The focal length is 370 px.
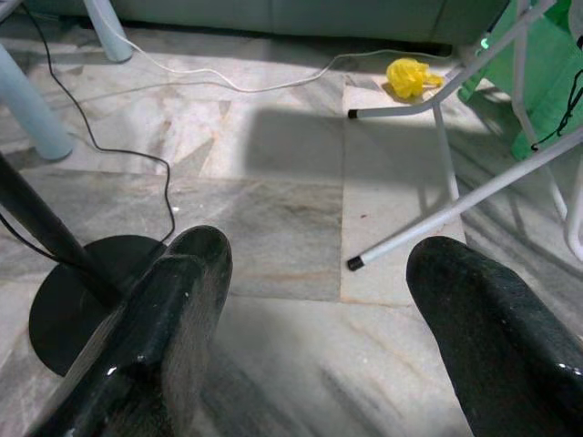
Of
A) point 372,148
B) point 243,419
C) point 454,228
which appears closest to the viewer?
point 243,419

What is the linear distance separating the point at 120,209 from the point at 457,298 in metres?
0.91

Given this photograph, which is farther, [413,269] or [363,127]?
[363,127]

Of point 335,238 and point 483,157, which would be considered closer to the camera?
point 335,238

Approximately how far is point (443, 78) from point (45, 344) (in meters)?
1.29

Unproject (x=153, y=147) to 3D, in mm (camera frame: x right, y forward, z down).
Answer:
(-373, 987, -180)

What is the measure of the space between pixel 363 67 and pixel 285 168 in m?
0.52

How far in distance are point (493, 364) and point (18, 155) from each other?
1165mm

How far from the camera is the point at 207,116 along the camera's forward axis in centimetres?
106.3

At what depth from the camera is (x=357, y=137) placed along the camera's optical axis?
41.26 inches

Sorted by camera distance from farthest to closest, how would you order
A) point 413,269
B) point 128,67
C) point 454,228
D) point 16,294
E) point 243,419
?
point 128,67
point 454,228
point 16,294
point 243,419
point 413,269

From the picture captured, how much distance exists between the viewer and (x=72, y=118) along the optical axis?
1028mm

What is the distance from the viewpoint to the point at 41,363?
69.0 centimetres

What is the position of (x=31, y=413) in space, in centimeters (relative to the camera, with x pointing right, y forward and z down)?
(-45.4, 64.4, 34.3)

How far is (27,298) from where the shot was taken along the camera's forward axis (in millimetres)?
759

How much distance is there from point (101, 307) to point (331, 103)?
813mm

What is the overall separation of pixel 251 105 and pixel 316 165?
29.2 cm

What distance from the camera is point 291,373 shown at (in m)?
0.69

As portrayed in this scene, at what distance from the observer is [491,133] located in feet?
3.58

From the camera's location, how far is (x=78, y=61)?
3.850 feet

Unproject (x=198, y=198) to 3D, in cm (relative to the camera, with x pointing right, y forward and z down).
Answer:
(-23.4, 90.5, -4.2)

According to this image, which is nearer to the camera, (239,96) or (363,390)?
(363,390)

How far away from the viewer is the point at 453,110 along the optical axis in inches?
44.84
